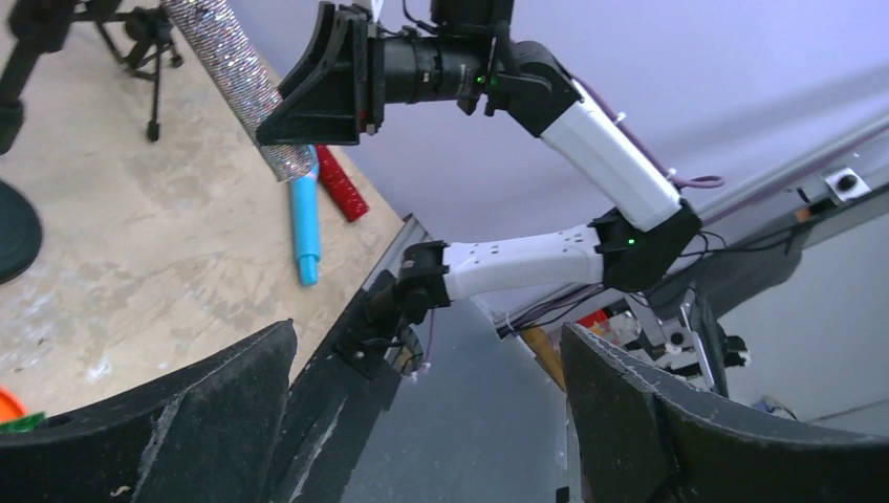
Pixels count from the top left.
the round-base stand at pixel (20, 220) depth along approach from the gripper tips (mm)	182
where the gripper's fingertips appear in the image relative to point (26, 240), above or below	below
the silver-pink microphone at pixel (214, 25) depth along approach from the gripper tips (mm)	245
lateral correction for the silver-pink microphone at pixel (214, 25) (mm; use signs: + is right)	-156
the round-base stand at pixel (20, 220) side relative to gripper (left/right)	left
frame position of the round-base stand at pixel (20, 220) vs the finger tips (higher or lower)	higher
